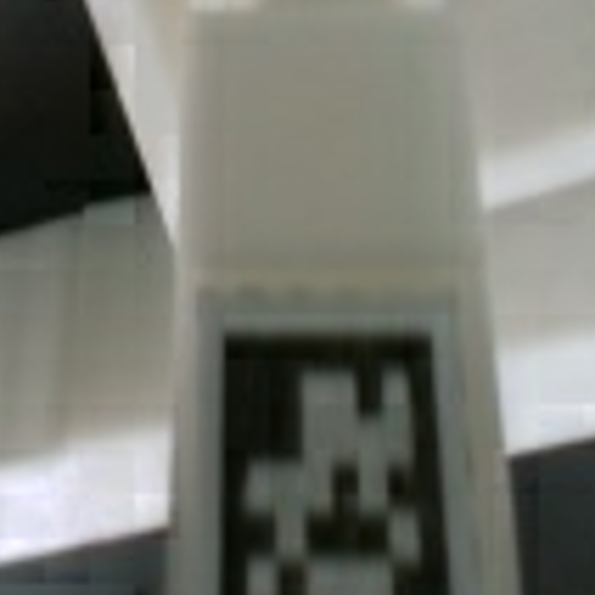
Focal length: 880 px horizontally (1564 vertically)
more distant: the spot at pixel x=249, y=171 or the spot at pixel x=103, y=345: the spot at pixel x=103, y=345
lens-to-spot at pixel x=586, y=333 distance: 5.8 inches
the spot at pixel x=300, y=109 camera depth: 3.1 inches
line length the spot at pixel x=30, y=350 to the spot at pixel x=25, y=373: 0.1 inches
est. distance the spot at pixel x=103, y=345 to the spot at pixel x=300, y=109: 3.6 inches
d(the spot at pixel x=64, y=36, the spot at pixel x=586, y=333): 3.6 inches
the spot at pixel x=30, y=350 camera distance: 6.5 inches
